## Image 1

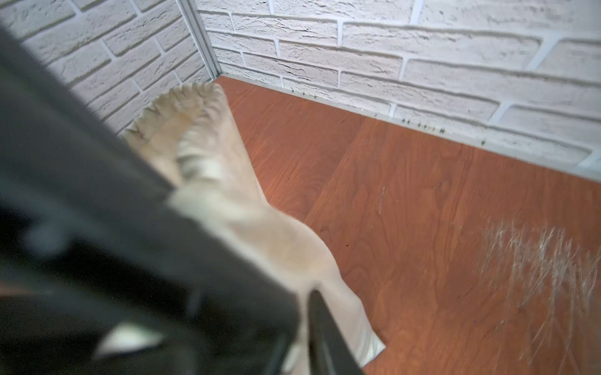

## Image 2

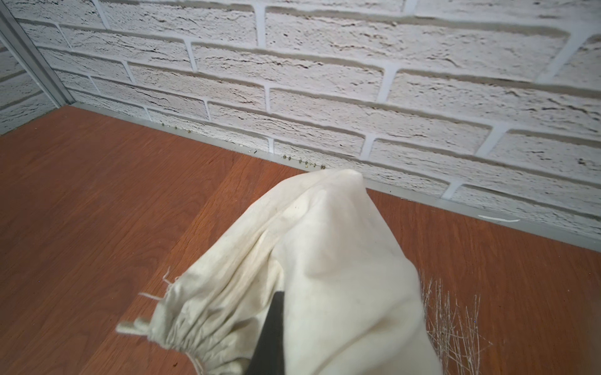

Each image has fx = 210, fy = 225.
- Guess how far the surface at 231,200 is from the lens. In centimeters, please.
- ~32.9 centimetres
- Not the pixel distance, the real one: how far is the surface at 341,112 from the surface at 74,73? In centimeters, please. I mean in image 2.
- ~63.9 centimetres
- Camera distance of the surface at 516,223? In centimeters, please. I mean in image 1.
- ~31.0 centimetres
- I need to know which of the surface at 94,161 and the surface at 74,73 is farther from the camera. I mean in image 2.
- the surface at 74,73
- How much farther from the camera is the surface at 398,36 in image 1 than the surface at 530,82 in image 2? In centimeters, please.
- 15.8 centimetres
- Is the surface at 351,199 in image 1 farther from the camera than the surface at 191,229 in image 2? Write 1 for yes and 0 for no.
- 1
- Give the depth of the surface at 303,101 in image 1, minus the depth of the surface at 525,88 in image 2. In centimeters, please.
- 32.6 centimetres
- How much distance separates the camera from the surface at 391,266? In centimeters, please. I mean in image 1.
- ~30.7 centimetres
